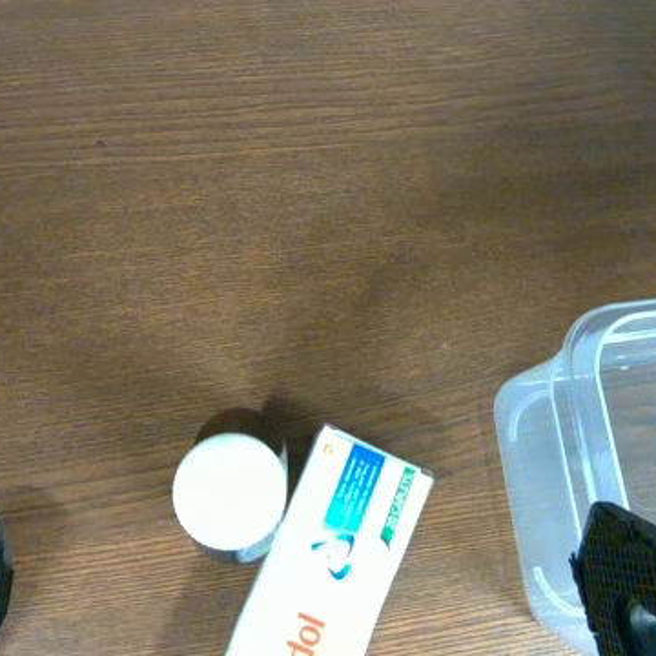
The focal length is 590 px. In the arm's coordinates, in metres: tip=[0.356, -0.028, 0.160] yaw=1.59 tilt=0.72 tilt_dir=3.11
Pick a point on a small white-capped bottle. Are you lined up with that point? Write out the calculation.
Small white-capped bottle: pixel (230, 491)
Spot straight below the gripper: (285, 518)
Offset right in the image ≈ -0.015 m
Offset up in the image ≈ 0.007 m
Image right, in the arm's axes = (cos(yaw), sin(yaw)) = (cos(1.59), sin(1.59)) = (-0.019, 1.000)
Image up, in the arm's axes = (-sin(yaw), cos(yaw)) = (-1.000, -0.019)
Move = offset right · image right + offset up · image up = -0.015 · (-0.019, 1.000) + 0.007 · (-1.000, -0.019) = (-0.007, -0.015) m
New position = tip + move = (0.356, -0.028) + (-0.007, -0.015) = (0.349, -0.043) m
Length of the move = √((-0.007)² + (-0.015)²) = 0.017 m
Lined up (within 0.02 m)? 0.017 < 0.02, so yes
